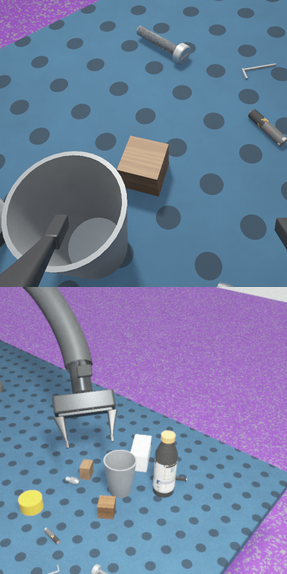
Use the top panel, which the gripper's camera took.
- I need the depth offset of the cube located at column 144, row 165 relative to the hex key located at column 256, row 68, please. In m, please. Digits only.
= -0.092
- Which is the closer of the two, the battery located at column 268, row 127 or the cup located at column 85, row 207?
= cup
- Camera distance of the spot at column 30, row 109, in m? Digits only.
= 0.352
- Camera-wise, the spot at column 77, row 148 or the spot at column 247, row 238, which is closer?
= spot at column 247, row 238
